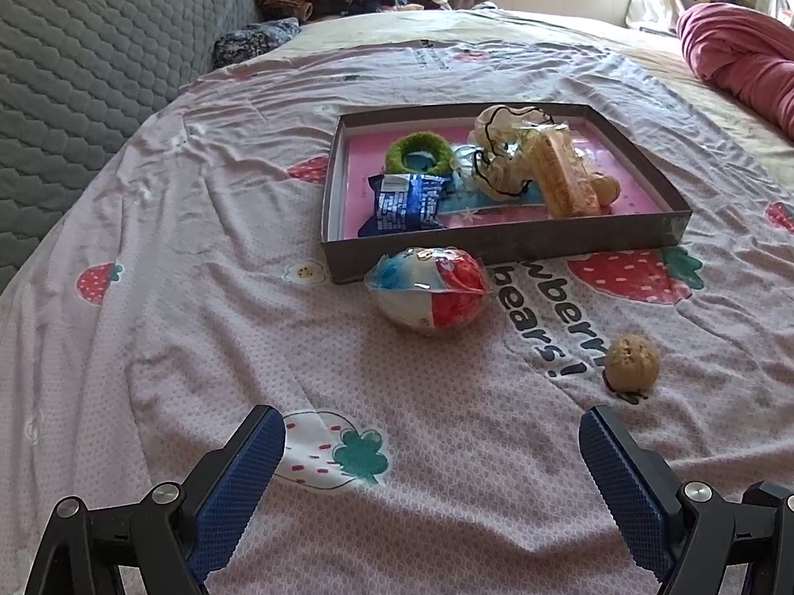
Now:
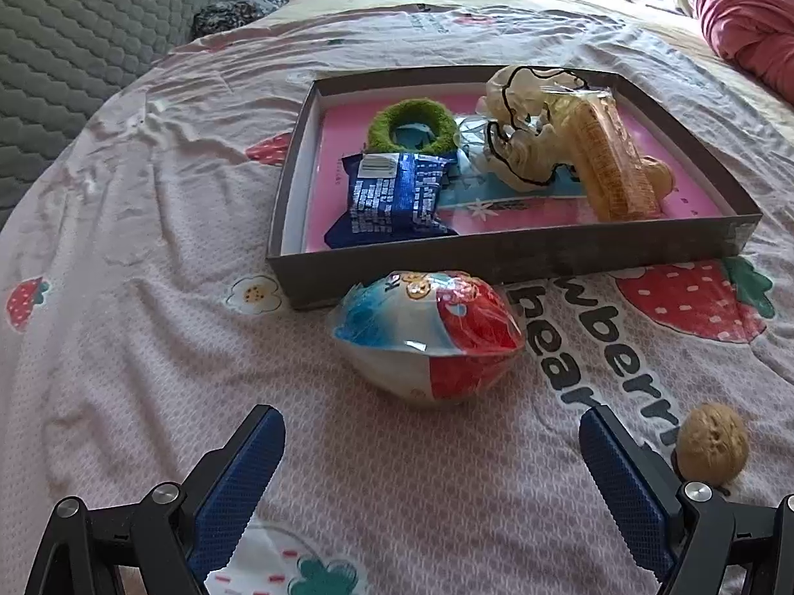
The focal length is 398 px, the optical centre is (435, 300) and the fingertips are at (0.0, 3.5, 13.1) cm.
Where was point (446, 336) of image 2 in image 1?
[441, 281]
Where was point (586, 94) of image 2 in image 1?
[546, 128]
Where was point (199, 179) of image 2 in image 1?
[249, 192]
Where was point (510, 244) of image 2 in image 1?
[490, 237]
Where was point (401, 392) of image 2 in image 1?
[413, 322]
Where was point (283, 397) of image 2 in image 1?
[331, 334]
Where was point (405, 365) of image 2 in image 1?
[416, 301]
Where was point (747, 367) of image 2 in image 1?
[670, 319]
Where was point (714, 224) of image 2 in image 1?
[647, 219]
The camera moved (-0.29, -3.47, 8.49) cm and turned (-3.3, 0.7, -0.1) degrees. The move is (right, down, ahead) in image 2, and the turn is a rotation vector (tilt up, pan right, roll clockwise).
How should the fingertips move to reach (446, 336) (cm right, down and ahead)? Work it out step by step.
Match in image 1: (441, 281)
Lens distortion: small
Without the rotation = (441, 281) rotated by (3.3, -0.7, 0.1) degrees = (436, 258)
Parallax in y = 258 - 336 = -78 px
Pixels from centre = 258 - 300 = -42 px
Depth = (focal length * move down - pixels from centre * move ahead) / parallax = (398 * (-3.47) - (-42) * 8.49) / (-78) = (-1381.06 - (-356.58)) / (-78) = -1024.48 / (-78) = 13.1 cm
Right of the camera = (x - centre x) * depth / focal length = (446 - 435) * 13.1 / 398 = 0.4 cm
Down from the camera = (y - centre y) * depth / focal length = (336 - 300) * 13.1 / 398 = 1.2 cm
Offset = (right, down, depth) - fingertips = (0.4, 1.2, 13.1) - (0.0, 3.5, 13.1) = (0.4, -2.3, 0.0) cm
Between the fingers? no
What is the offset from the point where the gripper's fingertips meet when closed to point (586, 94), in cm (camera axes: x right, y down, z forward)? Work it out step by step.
Match in image 1: (546, 128)
Lens distortion: too large to triangulate
Depth by eye ~ 19.8 cm
Right of the camera ~ 8.8 cm
Down from the camera ~ -12.1 cm
Offset = (right, down, depth) - fingertips = (8.8, -12.1, 19.8) - (0.0, 3.5, 13.1) = (8.8, -15.6, 6.7) cm
Between the fingers? no
